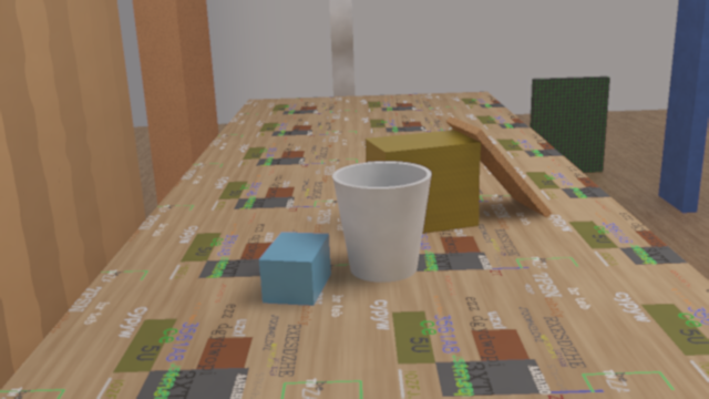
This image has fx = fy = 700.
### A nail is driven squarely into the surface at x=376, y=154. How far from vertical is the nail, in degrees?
Approximately 89 degrees.

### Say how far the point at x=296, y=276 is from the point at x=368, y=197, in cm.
Approximately 8 centimeters.

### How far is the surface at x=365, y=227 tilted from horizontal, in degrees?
Approximately 82 degrees.

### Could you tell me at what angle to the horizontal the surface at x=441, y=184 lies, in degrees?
Approximately 90 degrees.

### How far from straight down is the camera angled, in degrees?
Approximately 72 degrees.

